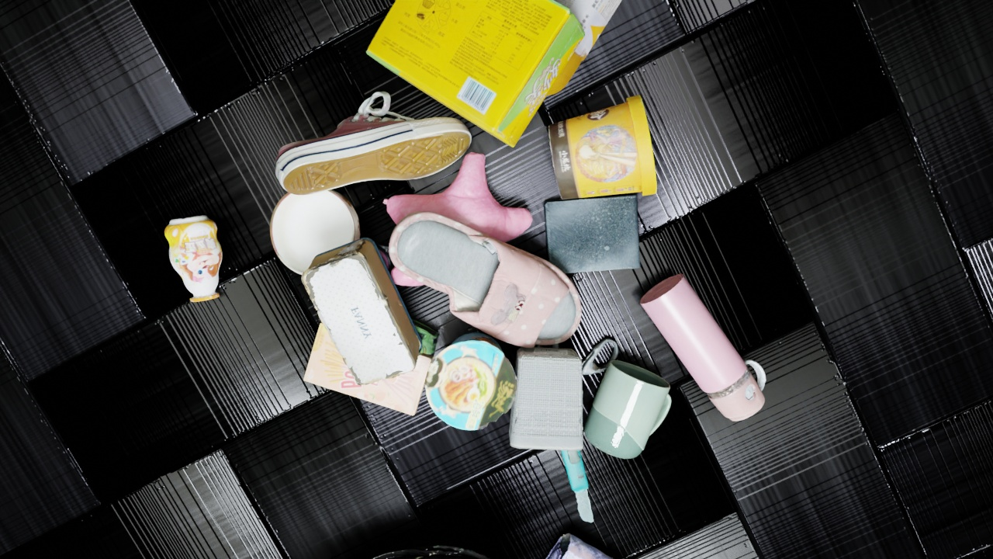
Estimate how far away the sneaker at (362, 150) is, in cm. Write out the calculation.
Edges: (275, 162), (471, 135)
Real size across the line of sight ≈ 24.1 cm
Size in the image = sqrt((471 - 275)^2 + (162 - 135)^2) = 198 px
Focal length ≈ 710 px
Distance = focal length * real size / size in the image = 710 * 24.1 / 198 = 86.4 cm
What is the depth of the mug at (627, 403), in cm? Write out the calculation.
Edges: (645, 369), (612, 456)
Real size across the line of sight ≈ 12.1 cm
Size in the image = sqrt((645 - 612)^2 + (456 - 369)^2) = 93 px
Distance = focal length * real size / size in the image = 710 * 12.1 / 93 = 92.4 cm
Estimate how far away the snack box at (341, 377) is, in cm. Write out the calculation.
Edges: (310, 353), (423, 386)
Real size across the line of sight ≈ 15.8 cm
Size in the image = sqrt((423 - 310)^2 + (386 - 353)^2) = 118 px
Distance = focal length * real size / size in the image = 710 * 15.8 / 118 = 95.1 cm
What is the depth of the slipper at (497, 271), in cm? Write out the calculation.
Edges: (389, 241), (579, 324)
Real size across the line of sight ≈ 25.2 cm
Size in the image = sqrt((579 - 389)^2 + (324 - 241)^2) = 207 px
Distance = focal length * real size / size in the image = 710 * 25.2 / 207 = 86.4 cm
